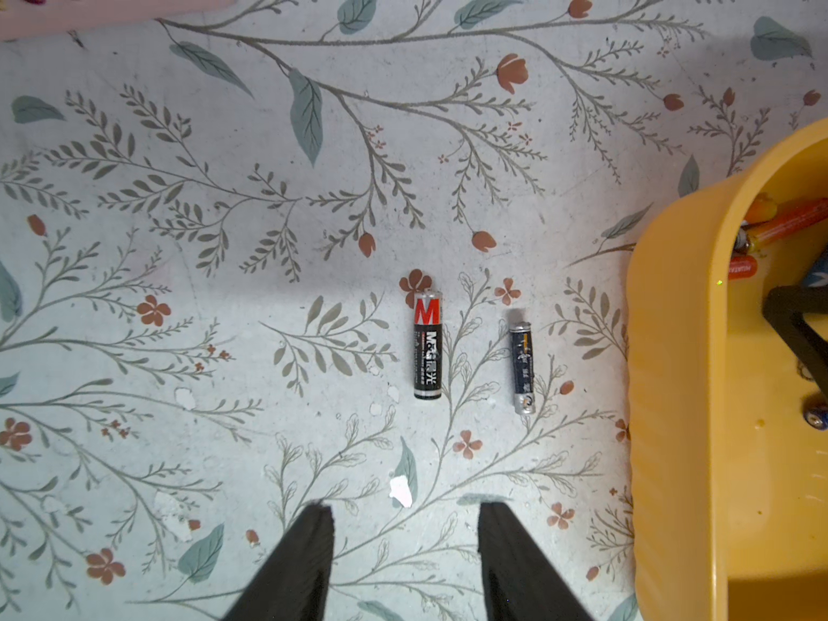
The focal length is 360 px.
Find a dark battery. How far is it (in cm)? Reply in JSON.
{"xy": [427, 300], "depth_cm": 16.9}
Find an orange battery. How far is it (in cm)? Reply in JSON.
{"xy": [805, 215], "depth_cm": 17.2}
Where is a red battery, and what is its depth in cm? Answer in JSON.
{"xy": [741, 264], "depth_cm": 16.8}
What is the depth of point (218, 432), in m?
0.182
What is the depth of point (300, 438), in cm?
18.3
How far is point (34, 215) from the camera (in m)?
0.170
